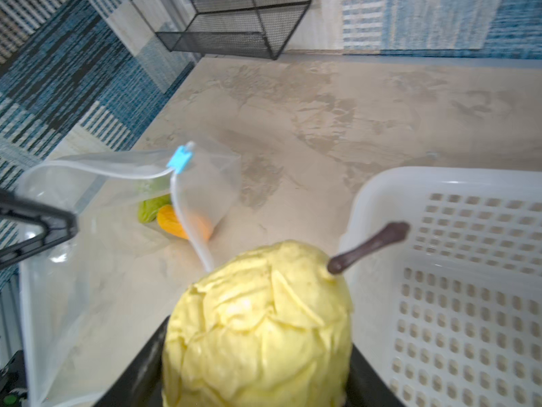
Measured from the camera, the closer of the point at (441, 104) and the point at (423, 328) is the point at (423, 328).
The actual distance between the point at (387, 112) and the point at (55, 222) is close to 39.1 cm.
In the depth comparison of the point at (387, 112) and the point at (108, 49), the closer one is the point at (387, 112).
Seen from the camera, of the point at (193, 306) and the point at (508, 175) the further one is the point at (508, 175).
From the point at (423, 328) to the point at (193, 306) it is 24.2 cm.
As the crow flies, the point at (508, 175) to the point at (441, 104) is 20.0 cm.
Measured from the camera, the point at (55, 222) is 13.0 cm away.
